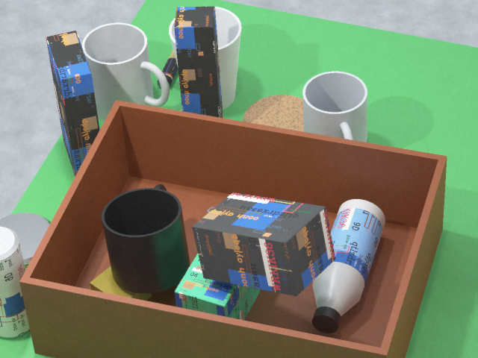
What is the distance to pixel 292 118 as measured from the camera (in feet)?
6.717

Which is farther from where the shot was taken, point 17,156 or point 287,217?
point 17,156

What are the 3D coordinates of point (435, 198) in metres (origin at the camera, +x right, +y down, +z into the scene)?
(0.219, 0.021, 1.784)

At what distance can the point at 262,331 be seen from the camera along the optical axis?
1648mm

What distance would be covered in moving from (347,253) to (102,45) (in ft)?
1.547

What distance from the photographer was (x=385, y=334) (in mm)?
1635

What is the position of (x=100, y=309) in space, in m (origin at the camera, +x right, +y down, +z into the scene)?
(-0.147, 0.138, 1.703)

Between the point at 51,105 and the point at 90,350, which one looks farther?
the point at 51,105

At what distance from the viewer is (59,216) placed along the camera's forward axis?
1778 mm

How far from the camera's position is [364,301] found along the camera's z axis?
1823 mm

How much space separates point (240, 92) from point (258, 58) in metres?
0.070

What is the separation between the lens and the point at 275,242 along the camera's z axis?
1.652m

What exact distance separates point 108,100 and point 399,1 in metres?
1.758

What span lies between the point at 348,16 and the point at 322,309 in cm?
196.3

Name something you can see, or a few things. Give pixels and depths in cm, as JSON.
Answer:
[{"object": "box", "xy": [198, 60], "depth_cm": 192.2}, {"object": "mug", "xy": [149, 252], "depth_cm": 176.7}]

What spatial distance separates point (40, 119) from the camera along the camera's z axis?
3.449 m

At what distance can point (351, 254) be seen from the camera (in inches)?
70.92

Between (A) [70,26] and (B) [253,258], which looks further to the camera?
(A) [70,26]
